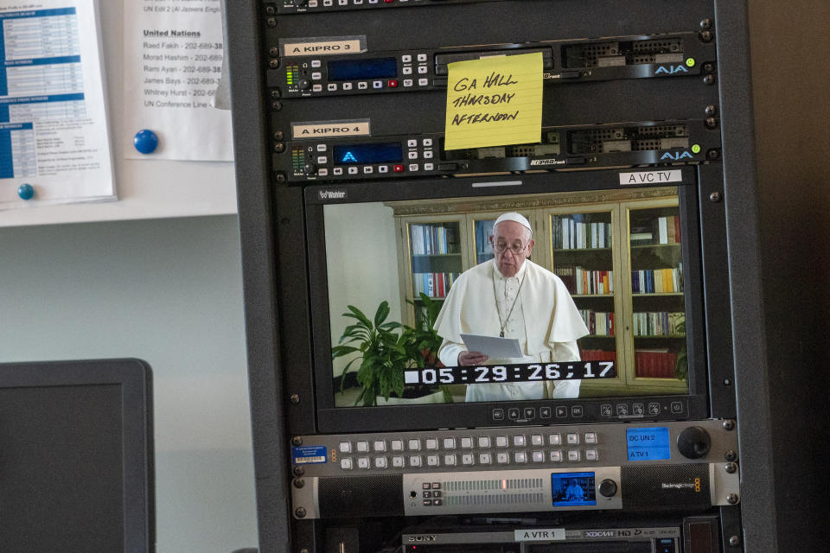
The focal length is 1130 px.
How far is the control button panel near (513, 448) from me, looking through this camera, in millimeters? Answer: 1221 millimeters
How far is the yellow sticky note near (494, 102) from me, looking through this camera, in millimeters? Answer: 1205 millimeters
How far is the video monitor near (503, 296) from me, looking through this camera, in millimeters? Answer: 1235 millimeters
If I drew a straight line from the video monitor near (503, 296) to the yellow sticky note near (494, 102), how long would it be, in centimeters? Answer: 21.1 centimeters
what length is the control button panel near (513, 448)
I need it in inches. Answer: 18.3 inches
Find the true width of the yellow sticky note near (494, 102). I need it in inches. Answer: 4.1 inches
